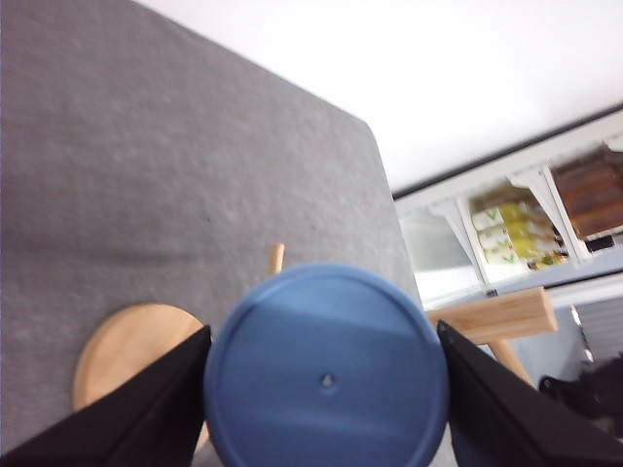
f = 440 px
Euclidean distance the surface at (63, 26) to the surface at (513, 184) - 144.9 cm.
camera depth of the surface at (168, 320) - 43.8 cm.
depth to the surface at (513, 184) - 156.5 cm.
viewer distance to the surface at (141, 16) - 56.0 cm.
